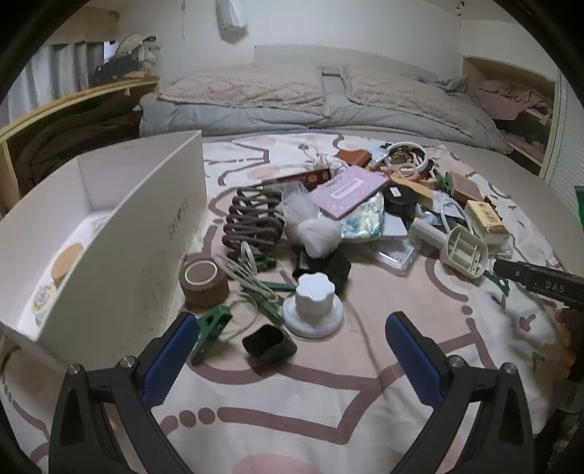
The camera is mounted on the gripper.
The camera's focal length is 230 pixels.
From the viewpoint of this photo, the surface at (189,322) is 0.10 m away.
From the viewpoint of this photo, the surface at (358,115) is 0.77 m away.
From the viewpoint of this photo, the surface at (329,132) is 0.56 m away.
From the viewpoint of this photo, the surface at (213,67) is 0.86 m away.
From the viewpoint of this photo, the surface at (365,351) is 0.15 m away.
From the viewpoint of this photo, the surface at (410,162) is 0.34 m away.
